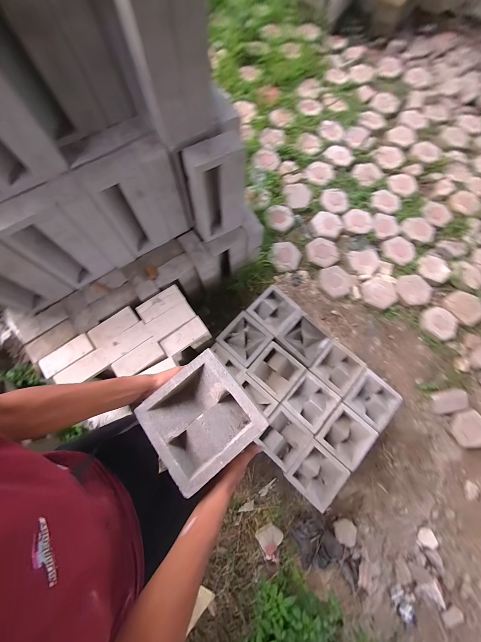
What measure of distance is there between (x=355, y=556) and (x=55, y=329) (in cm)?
178.2

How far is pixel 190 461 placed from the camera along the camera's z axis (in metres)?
0.497

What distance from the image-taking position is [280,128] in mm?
1832

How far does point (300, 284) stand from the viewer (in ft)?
5.057

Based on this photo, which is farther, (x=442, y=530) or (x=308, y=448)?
(x=442, y=530)

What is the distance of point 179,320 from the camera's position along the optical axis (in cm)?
104.9

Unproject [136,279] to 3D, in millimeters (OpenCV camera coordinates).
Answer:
(-479, -191, 1089)

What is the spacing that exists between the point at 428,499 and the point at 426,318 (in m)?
1.017

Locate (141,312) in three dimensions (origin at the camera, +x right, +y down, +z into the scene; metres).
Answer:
(-0.437, -0.039, 1.051)

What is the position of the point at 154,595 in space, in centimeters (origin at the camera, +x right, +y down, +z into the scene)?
(-12.0, 38.3, 33.1)

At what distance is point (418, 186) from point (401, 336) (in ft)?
3.935

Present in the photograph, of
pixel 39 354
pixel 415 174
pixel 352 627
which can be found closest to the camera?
pixel 39 354

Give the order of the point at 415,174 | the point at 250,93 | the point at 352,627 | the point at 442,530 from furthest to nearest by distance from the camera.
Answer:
the point at 250,93 > the point at 415,174 > the point at 442,530 > the point at 352,627

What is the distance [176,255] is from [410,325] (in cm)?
142.8

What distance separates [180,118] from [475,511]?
2.363 meters

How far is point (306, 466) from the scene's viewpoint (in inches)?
40.31

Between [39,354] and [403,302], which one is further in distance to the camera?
[403,302]

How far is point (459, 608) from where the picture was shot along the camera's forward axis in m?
1.198

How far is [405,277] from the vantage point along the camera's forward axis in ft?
4.972

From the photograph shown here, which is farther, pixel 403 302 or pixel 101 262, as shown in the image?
pixel 403 302

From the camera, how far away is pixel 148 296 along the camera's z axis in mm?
1071

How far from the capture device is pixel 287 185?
170.1 cm

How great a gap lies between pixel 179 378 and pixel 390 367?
4.493 ft
